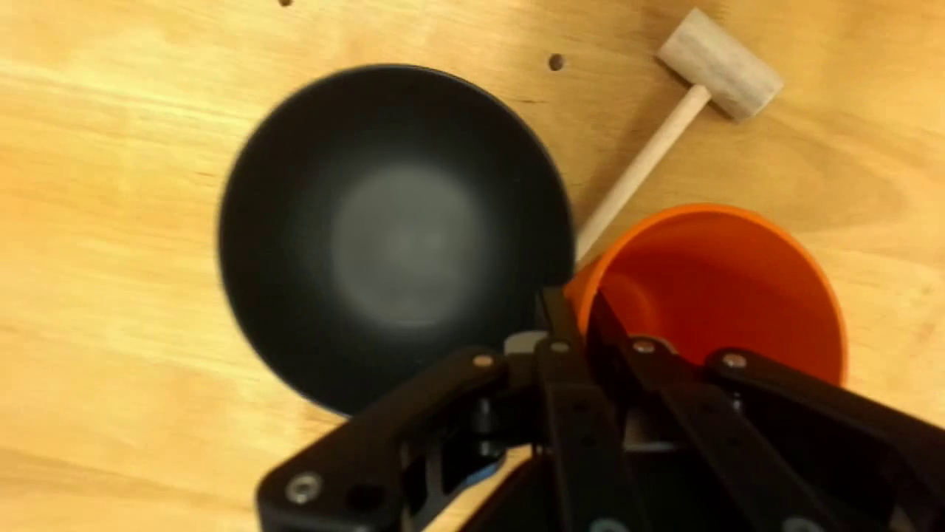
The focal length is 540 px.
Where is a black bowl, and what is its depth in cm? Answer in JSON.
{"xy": [399, 235], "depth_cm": 32.4}
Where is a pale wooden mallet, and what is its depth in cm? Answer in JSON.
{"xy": [733, 80], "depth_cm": 28.8}
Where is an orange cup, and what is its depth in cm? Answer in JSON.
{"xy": [710, 283], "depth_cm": 20.0}
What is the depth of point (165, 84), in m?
0.322
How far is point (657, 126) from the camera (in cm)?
31.7
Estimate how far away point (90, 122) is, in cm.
32.4
